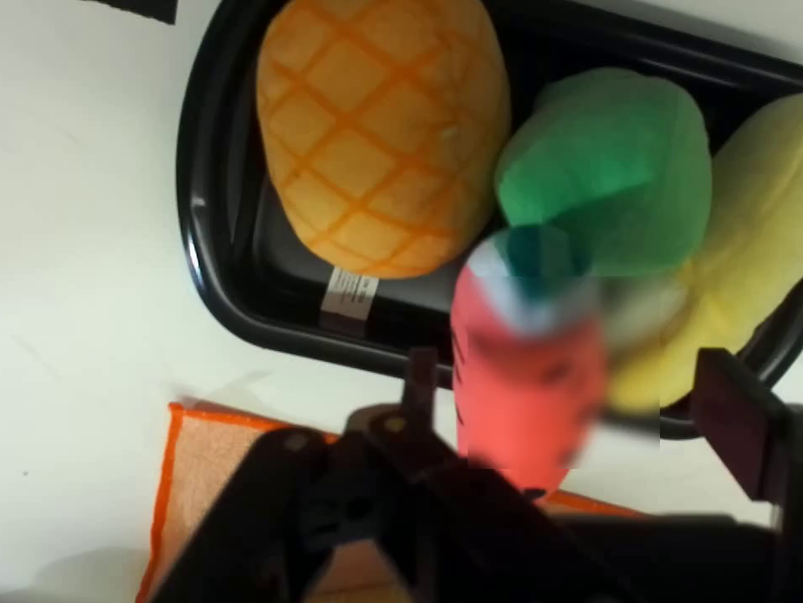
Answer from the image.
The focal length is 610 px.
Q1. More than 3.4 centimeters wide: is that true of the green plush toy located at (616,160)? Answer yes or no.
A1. Yes

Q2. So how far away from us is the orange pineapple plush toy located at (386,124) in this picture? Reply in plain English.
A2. 18.3 centimeters or so.

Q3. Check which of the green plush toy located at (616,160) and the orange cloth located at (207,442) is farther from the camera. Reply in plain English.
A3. I'd go with the orange cloth.

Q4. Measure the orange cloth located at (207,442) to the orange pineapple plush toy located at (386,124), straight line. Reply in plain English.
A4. It comes to 18.6 centimeters.

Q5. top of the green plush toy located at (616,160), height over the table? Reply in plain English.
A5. It reaches 7.6 centimeters.

